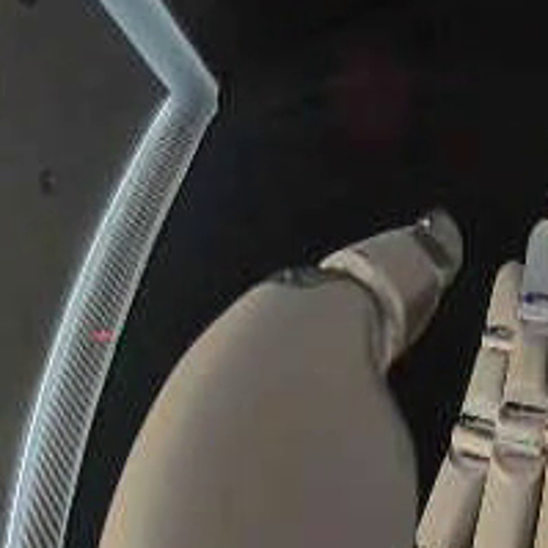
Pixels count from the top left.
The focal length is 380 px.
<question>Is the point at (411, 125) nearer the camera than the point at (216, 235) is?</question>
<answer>Yes.</answer>
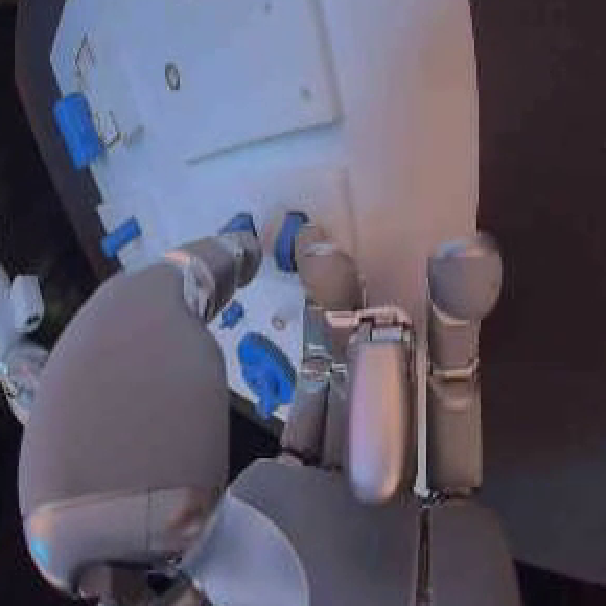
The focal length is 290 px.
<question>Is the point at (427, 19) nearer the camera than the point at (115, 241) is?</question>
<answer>Yes.</answer>
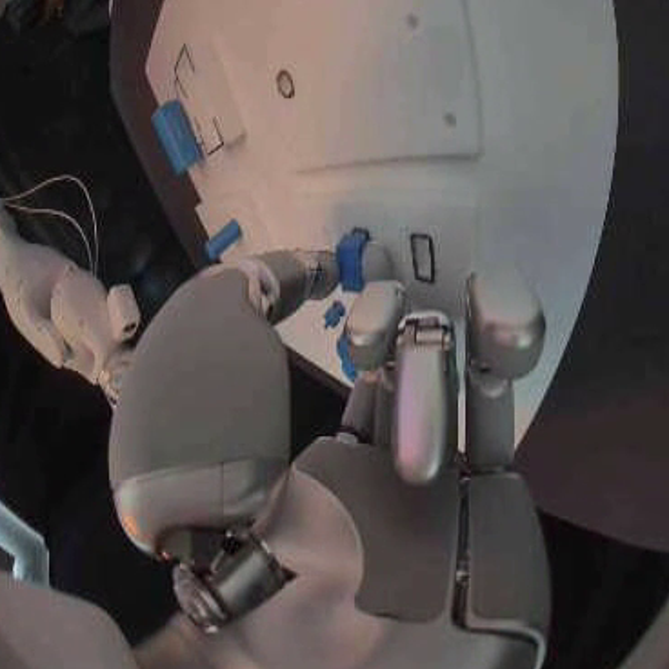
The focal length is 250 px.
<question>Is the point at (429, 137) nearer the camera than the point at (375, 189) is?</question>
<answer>Yes.</answer>
